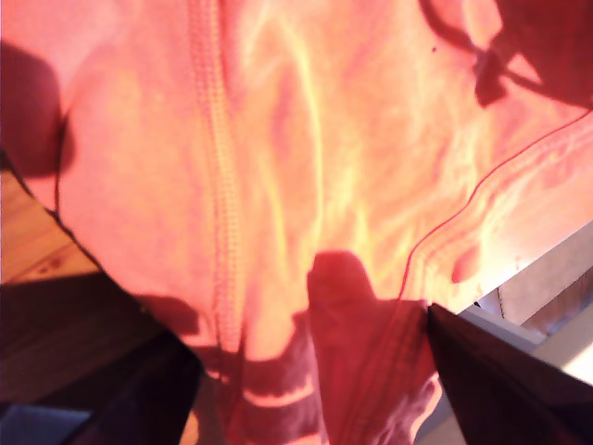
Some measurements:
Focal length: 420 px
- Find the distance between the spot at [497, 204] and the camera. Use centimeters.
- about 16.4 centimeters
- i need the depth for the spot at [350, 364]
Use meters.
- about 0.130 meters
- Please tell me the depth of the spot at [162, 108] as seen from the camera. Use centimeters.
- about 9.3 centimeters
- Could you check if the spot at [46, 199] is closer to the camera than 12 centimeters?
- yes
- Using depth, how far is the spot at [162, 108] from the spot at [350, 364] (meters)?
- about 0.090 meters
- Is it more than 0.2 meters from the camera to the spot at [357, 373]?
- no
